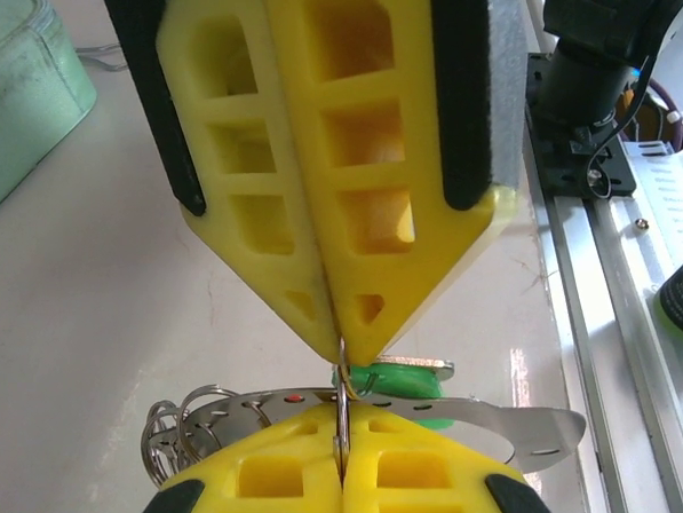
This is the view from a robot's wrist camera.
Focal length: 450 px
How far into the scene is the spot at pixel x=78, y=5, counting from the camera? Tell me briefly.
554 mm.
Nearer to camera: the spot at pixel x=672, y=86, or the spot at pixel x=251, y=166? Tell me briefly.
The spot at pixel x=251, y=166.
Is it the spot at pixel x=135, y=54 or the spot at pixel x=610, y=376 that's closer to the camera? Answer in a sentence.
The spot at pixel x=135, y=54 is nearer the lens.
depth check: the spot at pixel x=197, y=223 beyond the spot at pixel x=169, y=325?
no
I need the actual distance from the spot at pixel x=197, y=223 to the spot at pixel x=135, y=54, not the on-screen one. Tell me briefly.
Estimated: 26 mm.
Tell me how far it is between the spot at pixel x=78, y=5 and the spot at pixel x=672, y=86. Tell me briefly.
roughly 676 mm
